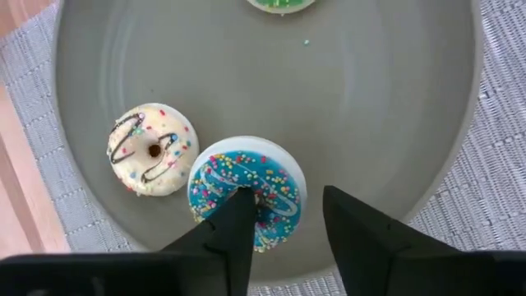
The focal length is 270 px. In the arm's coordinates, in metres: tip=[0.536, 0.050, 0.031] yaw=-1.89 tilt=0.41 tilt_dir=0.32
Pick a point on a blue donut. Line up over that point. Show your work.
Blue donut: pixel (234, 169)
Where the gripper would land: (289, 194)
Gap right in the picture ~ -0.017 m
Gap up in the picture ~ 0.012 m
Picture right, in the arm's axes = (cos(yaw), sin(yaw)) = (cos(-1.89), sin(-1.89)) = (-0.314, -0.949)
Picture up, in the arm's axes = (-sin(yaw), cos(yaw)) = (0.949, -0.314)
Move = gap right * picture right + gap up * picture up = -0.017 * (-0.314, -0.949) + 0.012 * (0.949, -0.314) = (0.017, 0.012) m
New position = tip + move = (0.536, 0.050) + (0.017, 0.012) = (0.553, 0.062) m
Distance to move = sqrt(0.017**2 + 0.012**2) = 0.021 m
Lined up before moving (within 0.02 m)? 0.021 >= 0.02, so no
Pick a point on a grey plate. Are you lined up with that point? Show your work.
Grey plate: pixel (358, 98)
Where the gripper would land: (289, 194)
Gap right in the picture ~ 0.029 m
Gap up in the picture ~ 0.043 m
Picture right, in the arm's axes = (cos(yaw), sin(yaw)) = (cos(-1.89), sin(-1.89)) = (-0.314, -0.949)
Picture up, in the arm's axes = (-sin(yaw), cos(yaw)) = (0.949, -0.314)
Move = gap right * picture right + gap up * picture up = 0.029 * (-0.314, -0.949) + 0.043 * (0.949, -0.314) = (0.032, -0.041) m
New position = tip + move = (0.536, 0.050) + (0.032, -0.041) = (0.568, 0.009) m
Distance to move = sqrt(0.032**2 + (-0.041)**2) = 0.052 m
Lined up (within 0.02 m)? 0.052 >= 0.02, so no
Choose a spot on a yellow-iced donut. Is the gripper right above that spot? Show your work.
Yellow-iced donut: pixel (152, 143)
Where the gripper would land: (289, 194)
Gap right in the picture ~ -0.074 m
Gap up in the picture ~ 0.021 m
Picture right, in the arm's axes = (cos(yaw), sin(yaw)) = (cos(-1.89), sin(-1.89)) = (-0.314, -0.949)
Picture up, in the arm's axes = (-sin(yaw), cos(yaw)) = (0.949, -0.314)
Move = gap right * picture right + gap up * picture up = -0.074 * (-0.314, -0.949) + 0.021 * (0.949, -0.314) = (0.043, 0.064) m
New position = tip + move = (0.536, 0.050) + (0.043, 0.064) = (0.579, 0.114) m
Distance to move = sqrt(0.043**2 + 0.064**2) = 0.077 m
Lined up (within 0.02 m)? 0.077 >= 0.02, so no
